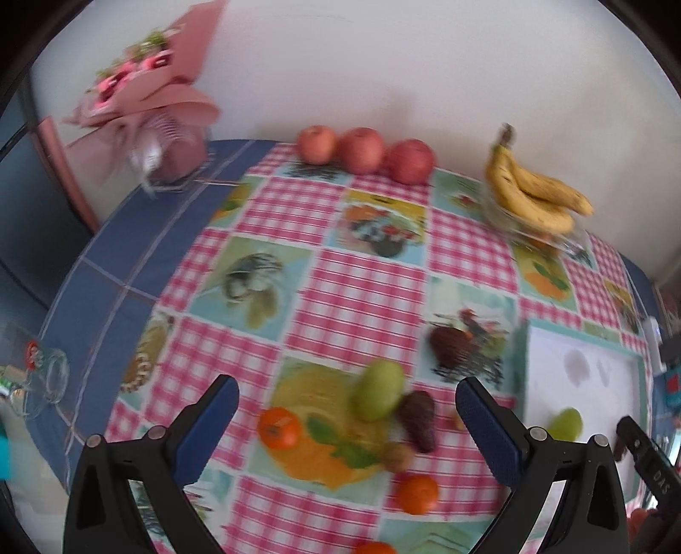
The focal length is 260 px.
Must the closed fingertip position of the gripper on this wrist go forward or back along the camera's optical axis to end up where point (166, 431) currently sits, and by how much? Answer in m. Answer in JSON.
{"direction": "back", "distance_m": 0.069}

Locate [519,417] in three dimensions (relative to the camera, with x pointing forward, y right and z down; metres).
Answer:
(0.180, 0.158, 0.106)

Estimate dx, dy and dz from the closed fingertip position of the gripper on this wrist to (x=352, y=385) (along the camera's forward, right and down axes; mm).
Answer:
(87, 7, 39)

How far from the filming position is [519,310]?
255 mm

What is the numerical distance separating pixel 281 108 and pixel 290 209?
0.249 metres

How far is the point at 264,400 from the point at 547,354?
302 mm

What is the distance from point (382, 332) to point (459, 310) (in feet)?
0.290

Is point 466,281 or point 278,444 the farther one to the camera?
point 466,281

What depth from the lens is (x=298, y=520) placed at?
0.505 ft

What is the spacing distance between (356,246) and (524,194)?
258mm

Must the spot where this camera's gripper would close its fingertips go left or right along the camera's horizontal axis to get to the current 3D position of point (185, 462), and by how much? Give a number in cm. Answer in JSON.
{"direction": "left", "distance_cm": 4.9}

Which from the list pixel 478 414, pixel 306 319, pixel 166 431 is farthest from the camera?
pixel 306 319

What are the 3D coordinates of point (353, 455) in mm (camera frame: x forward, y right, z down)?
(187, 7, 127)

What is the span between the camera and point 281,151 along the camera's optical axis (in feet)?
1.352

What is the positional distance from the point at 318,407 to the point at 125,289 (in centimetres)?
29.3

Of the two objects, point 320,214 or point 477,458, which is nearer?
point 477,458

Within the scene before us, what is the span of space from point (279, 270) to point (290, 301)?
4.1cm

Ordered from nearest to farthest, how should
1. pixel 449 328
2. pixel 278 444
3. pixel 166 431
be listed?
pixel 166 431 → pixel 278 444 → pixel 449 328

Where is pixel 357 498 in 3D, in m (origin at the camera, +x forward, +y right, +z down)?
(0.167, 0.010, 0.160)

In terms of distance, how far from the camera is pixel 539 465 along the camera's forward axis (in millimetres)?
47

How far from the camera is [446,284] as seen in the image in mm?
269

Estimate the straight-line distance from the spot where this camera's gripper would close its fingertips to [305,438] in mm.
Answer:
106

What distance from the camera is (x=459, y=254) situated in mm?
290

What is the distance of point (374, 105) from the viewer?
1.128 feet

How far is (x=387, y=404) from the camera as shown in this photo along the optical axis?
18.5 centimetres

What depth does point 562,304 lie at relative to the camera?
0.259 m
